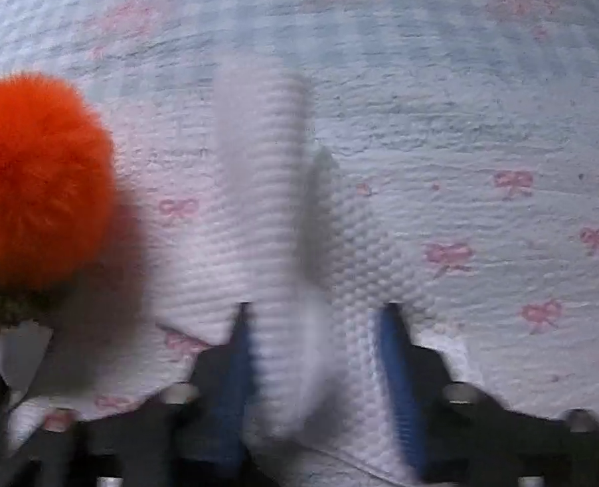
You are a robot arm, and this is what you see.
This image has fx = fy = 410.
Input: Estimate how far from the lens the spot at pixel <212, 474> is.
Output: I'd estimate 0.067 meters.
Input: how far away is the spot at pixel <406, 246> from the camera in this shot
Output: I'd estimate 0.125 meters.
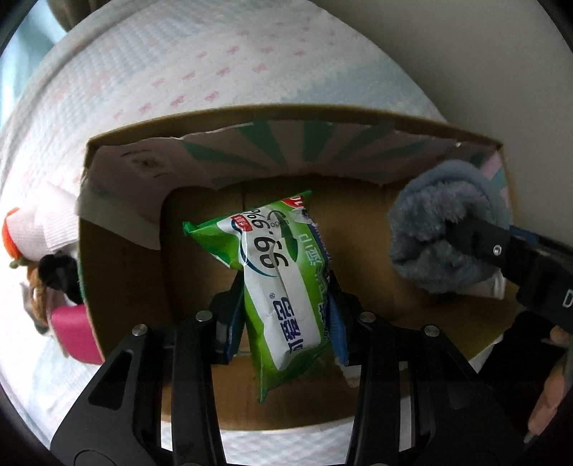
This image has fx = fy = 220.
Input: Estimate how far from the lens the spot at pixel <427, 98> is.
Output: I'd estimate 0.228 meters.
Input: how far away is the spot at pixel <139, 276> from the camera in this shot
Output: I'd estimate 0.137 meters.
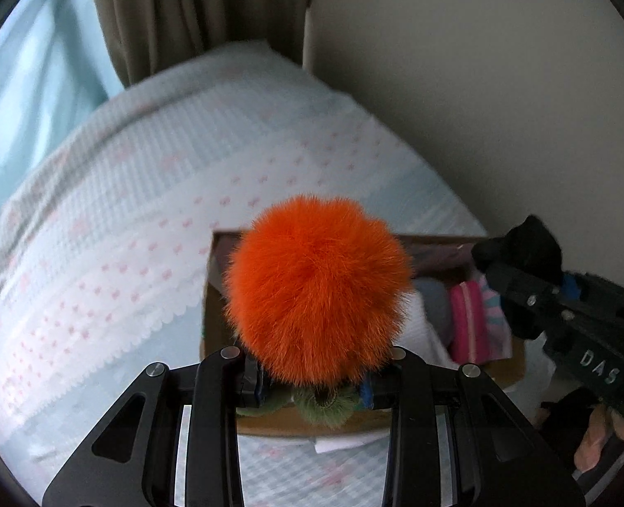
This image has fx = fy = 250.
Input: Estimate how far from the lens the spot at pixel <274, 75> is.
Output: I'd estimate 0.441 meters.
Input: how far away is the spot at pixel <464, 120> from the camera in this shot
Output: I'd estimate 0.366 meters.
